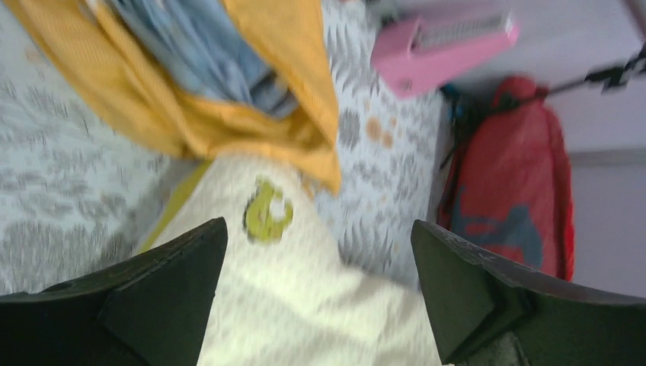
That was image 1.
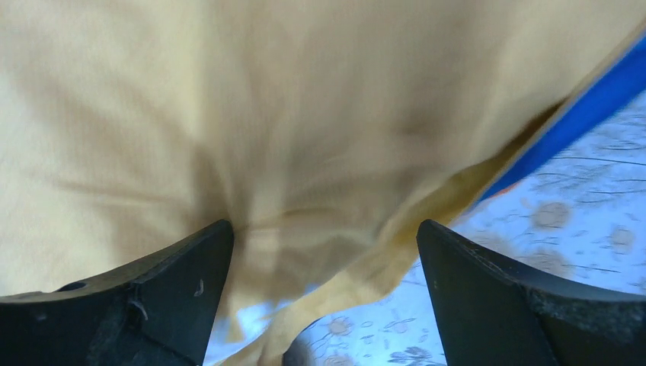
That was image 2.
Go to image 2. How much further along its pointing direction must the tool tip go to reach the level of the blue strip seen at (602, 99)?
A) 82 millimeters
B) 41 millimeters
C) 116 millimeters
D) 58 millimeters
A
